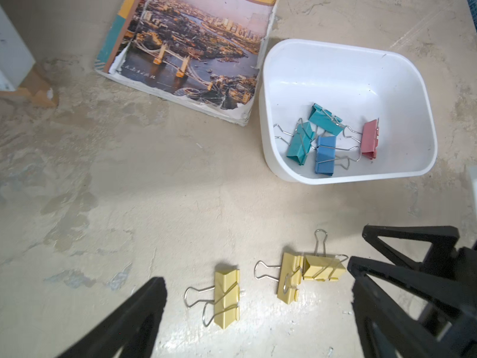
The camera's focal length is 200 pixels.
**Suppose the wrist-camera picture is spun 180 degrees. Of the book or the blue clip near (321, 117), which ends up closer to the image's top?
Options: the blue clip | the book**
the blue clip

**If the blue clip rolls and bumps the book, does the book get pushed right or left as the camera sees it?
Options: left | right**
left

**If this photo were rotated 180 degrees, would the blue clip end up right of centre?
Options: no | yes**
no

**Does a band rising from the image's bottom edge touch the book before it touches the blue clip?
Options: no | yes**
no

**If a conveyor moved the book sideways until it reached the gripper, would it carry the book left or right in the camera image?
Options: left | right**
right

